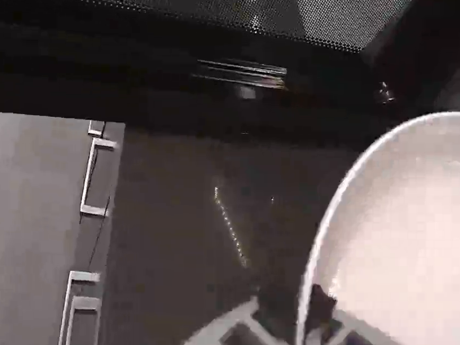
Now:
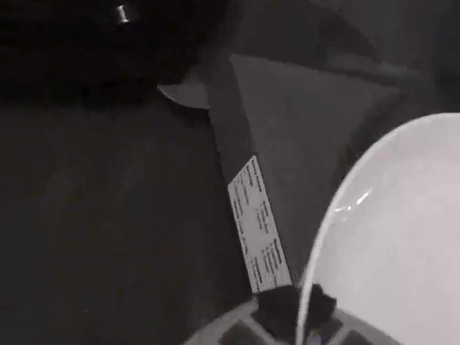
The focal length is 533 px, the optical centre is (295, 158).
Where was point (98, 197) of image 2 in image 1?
hidden
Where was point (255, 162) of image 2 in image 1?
hidden
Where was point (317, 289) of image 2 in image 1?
on the gripper
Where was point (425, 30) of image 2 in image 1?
out of view
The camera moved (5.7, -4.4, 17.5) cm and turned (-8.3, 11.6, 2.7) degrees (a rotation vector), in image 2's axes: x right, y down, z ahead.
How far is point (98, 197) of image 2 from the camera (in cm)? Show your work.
Match in image 1: hidden, so can't triangulate
Estimated depth ≈ 23.0 cm
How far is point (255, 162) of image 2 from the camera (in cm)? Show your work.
Match in image 1: hidden, so can't triangulate
Estimated depth ≈ 23.6 cm
